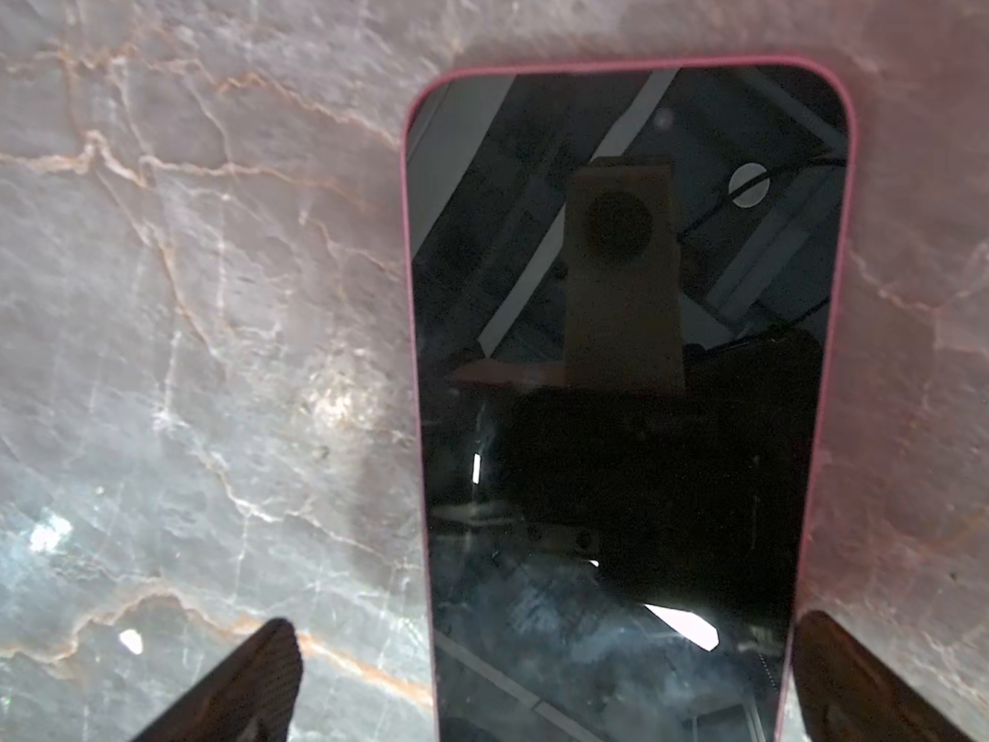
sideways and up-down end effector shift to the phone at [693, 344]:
26 millimeters right; 50 millimeters up
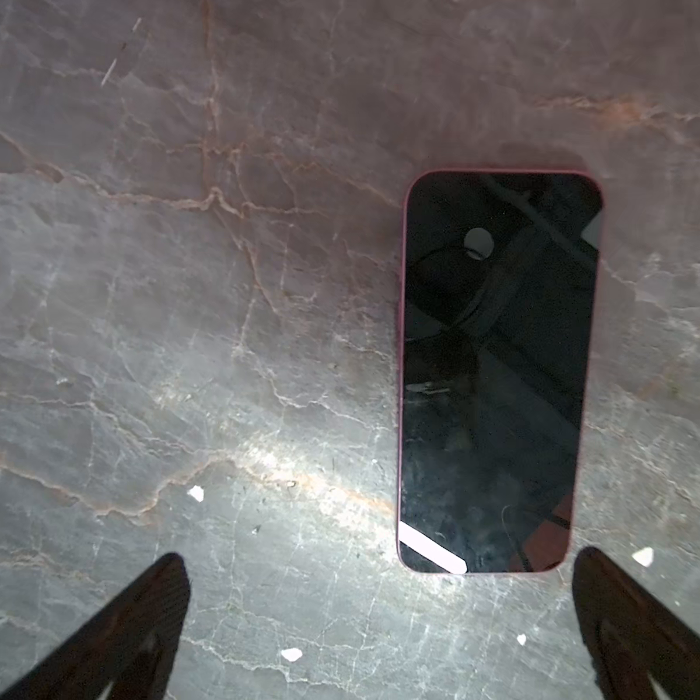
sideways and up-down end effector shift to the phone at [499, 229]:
41 millimeters right; 60 millimeters up
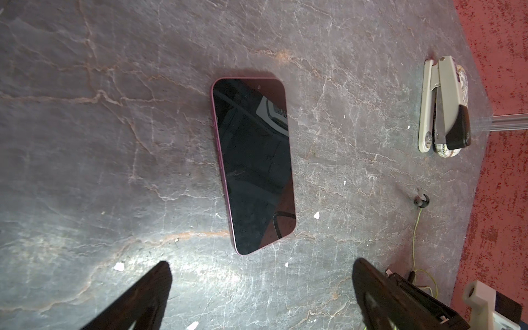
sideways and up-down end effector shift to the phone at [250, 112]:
10 millimeters left; 53 millimeters up
